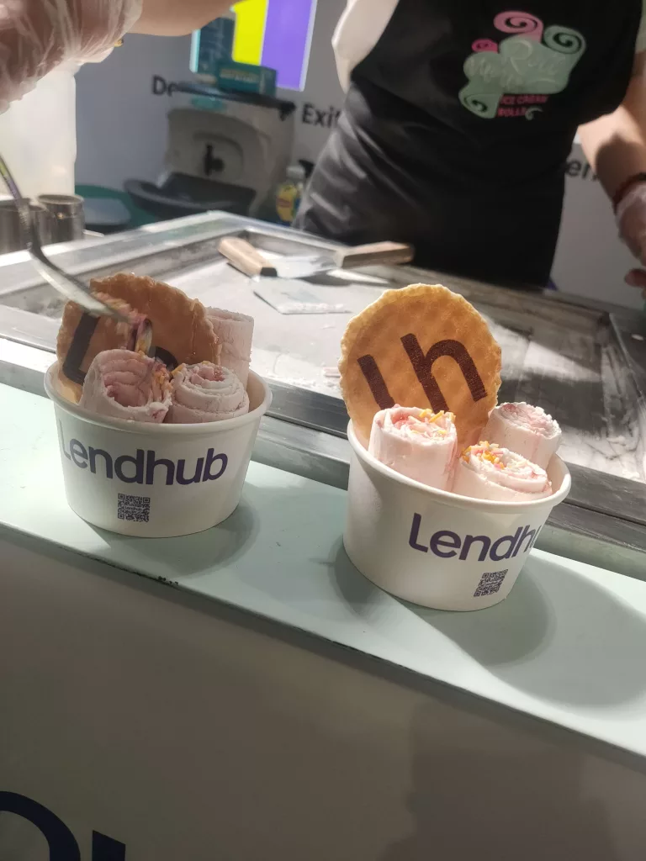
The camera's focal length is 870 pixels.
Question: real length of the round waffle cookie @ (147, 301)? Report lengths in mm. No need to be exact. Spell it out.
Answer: Eighty-one millimetres.

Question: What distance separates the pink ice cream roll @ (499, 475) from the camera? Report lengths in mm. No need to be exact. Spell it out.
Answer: Four hundred nineteen millimetres.

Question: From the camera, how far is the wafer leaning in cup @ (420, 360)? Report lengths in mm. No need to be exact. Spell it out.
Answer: Four hundred sixty-five millimetres.

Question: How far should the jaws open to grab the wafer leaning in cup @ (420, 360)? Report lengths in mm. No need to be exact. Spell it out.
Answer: Eighty-four millimetres.

